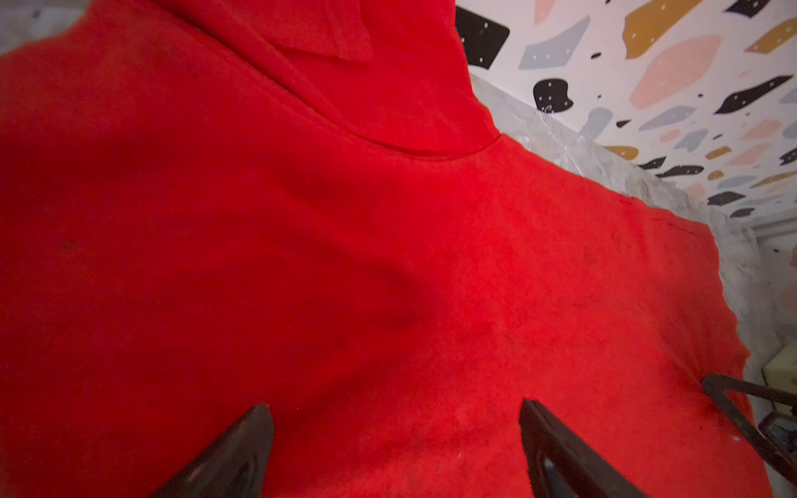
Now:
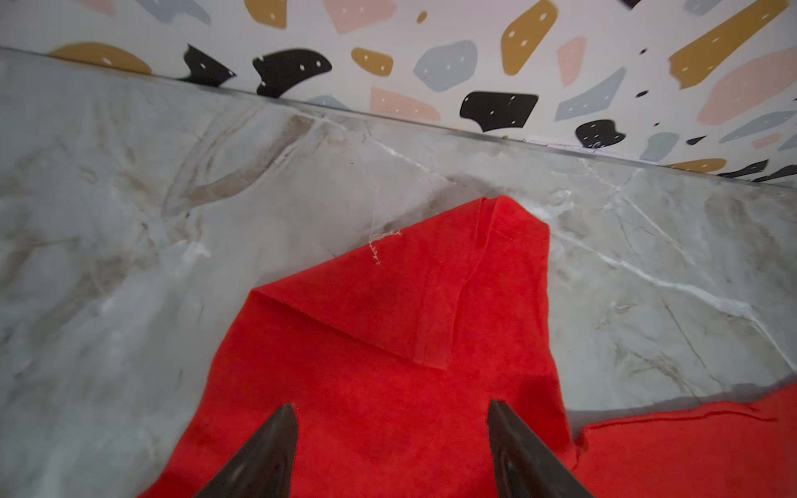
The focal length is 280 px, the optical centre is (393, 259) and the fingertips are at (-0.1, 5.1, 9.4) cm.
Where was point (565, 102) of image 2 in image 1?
[531, 46]
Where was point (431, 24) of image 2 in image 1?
out of view
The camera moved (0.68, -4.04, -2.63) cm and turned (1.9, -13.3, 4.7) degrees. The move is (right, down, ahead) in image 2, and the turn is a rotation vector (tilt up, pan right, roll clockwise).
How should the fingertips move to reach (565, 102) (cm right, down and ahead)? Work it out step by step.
In image 1: (531, 46)
Lens distortion: small
With the camera's turn undone = (531, 46) rotated by (-1.9, 13.3, -4.7) degrees = (597, 15)
Shift in y = 15 - 102 = -87 px
Pixels from centre = 15 - 259 = -244 px
Depth = (focal length * move down - pixels from centre * move ahead) / shift = (280 * (-4.04) - (-244) * (-2.63)) / (-87) = (-1131.2 - 641.72) / (-87) = -1772.92 / (-87) = 20.4 cm
Right of the camera ~ 12.6 cm
Down from the camera ~ -10.8 cm
From the fingertips = (right, down, depth) - fingertips = (12.6, -10.8, 20.4) - (-0.1, 5.1, 9.4) = (12.7, -15.9, 11.0) cm
Is that point where the fingertips would close? no
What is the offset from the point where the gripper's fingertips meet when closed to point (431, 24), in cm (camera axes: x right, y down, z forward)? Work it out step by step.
In image 1: out of view, so can't triangulate
Estimated depth ~ 15.8 cm
Right of the camera ~ 2.1 cm
Down from the camera ~ -12.5 cm
From the fingertips = (right, down, depth) - fingertips = (2.1, -12.5, 15.8) - (-0.1, 5.1, 9.4) = (2.2, -17.6, 6.4) cm
Is that point where the fingertips would close? no
